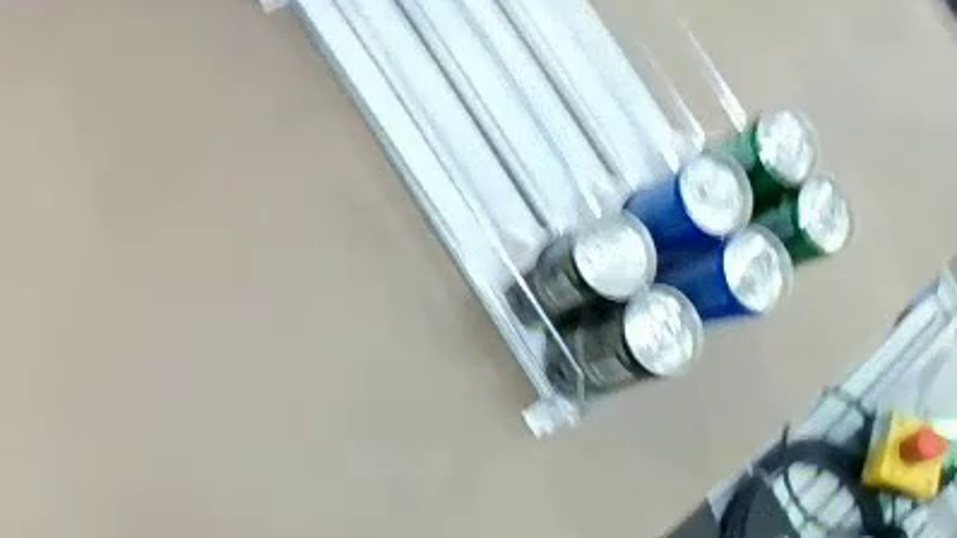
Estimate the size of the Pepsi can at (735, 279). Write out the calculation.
Physical span ≈ 6.6 cm
Edge pixels: (694, 302), (787, 252)
Span in the image = √((787 − 694)² + (302 − 252)²) = 106 px
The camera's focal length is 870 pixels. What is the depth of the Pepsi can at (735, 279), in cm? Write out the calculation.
Depth = focal length × physical span / span in the image = 870 × 6.6 / 106 = 54.2 cm
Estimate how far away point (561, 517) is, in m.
0.58
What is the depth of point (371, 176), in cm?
58.0
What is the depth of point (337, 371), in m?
0.55
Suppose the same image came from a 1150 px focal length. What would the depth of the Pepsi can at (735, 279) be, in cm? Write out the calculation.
Depth = focal length × physical span / span in the image = 1150 × 6.6 / 106 = 71.6 cm
